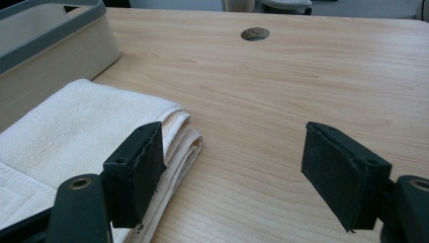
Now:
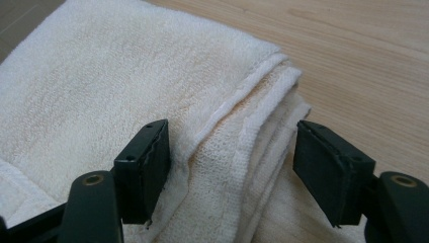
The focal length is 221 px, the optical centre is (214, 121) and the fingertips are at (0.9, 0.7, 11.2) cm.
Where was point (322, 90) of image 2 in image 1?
[214, 128]
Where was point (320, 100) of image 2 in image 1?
[213, 133]
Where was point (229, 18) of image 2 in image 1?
[166, 90]
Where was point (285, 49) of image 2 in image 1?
[196, 107]
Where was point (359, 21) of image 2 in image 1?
[236, 90]
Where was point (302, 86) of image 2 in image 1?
[204, 127]
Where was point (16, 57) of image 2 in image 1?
[32, 115]
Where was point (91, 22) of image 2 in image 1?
[81, 97]
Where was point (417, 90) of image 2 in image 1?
[260, 124]
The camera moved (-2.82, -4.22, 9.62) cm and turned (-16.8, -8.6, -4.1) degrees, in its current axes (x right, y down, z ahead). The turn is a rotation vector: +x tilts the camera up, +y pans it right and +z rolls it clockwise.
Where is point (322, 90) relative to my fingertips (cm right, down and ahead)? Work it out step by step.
Match in image 1: (214, 128)
Lens distortion: small
Without the rotation = (214, 128) rotated by (16.8, 8.6, 4.1) degrees = (250, 63)
Parallax in x = 250 - 322 = -72 px
Pixels from centre = 250 - 214 = 36 px
Depth = (focal length * move right - pixels from centre * move ahead) / parallax = (221 * (-2.82) - 36 * 9.62) / (-72) = (-623.22 - 346.32) / (-72) = -969.54 / (-72) = 13.5 cm
Right of the camera = (x - centre x) * depth / focal length = (322 - 214) * 13.5 / 221 = 6.6 cm
Down from the camera = (y - centre y) * depth / focal length = (90 - 121) * 13.5 / 221 = -1.9 cm
From the fingertips = (right, down, depth) - fingertips = (6.6, -1.9, 13.5) - (0.9, 0.7, 11.2) = (5.7, -2.6, 2.3) cm
If I closed now, would that point be between the fingertips? no
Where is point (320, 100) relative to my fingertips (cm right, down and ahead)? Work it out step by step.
Match in image 1: (213, 133)
Lens distortion: small
Without the rotation = (213, 133) rotated by (16.8, 8.6, 4.1) degrees = (249, 68)
Parallax in x = 249 - 320 = -71 px
Pixels from centre = 249 - 214 = 35 px
Depth = (focal length * move right - pixels from centre * move ahead) / parallax = (221 * (-2.82) - 35 * 9.62) / (-71) = (-623.22 - 336.7) / (-71) = -959.92 / (-71) = 13.5 cm
Right of the camera = (x - centre x) * depth / focal length = (320 - 214) * 13.5 / 221 = 6.5 cm
Down from the camera = (y - centre y) * depth / focal length = (100 - 121) * 13.5 / 221 = -1.3 cm
From the fingertips = (right, down, depth) - fingertips = (6.5, -1.3, 13.5) - (0.9, 0.7, 11.2) = (5.6, -2.0, 2.3) cm
If I closed now, would that point be between the fingertips? no
